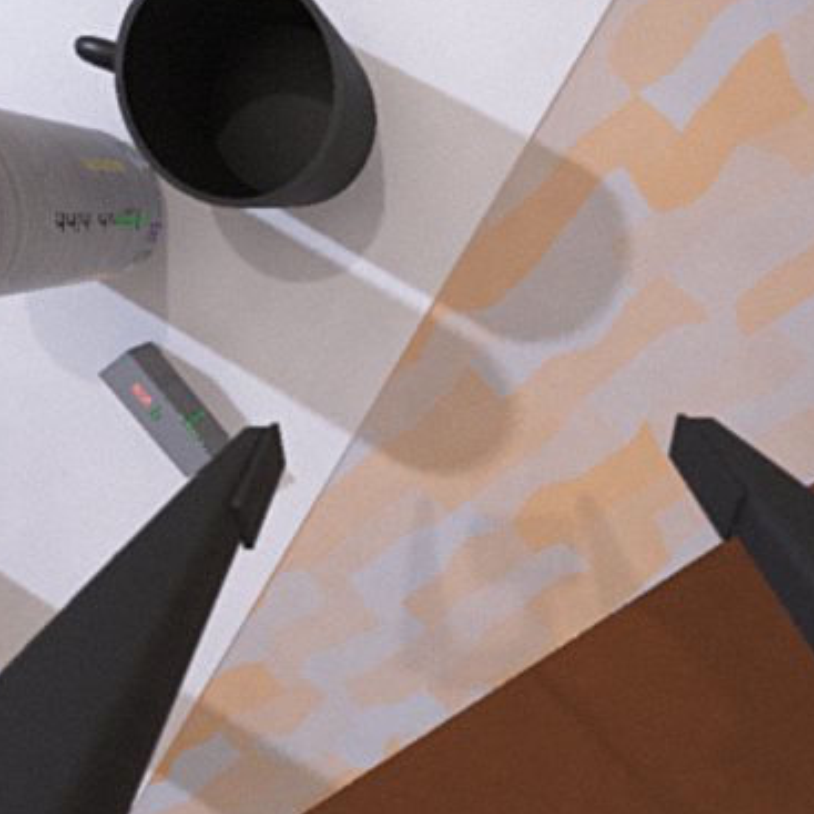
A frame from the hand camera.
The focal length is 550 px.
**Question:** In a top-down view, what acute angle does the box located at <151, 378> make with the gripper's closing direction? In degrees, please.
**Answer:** 56

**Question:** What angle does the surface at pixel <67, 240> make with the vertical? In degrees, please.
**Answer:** 0

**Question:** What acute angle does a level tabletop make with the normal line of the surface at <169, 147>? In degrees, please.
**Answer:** 0

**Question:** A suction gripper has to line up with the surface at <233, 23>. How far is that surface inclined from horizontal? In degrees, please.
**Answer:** 89

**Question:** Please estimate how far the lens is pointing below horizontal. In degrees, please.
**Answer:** 69

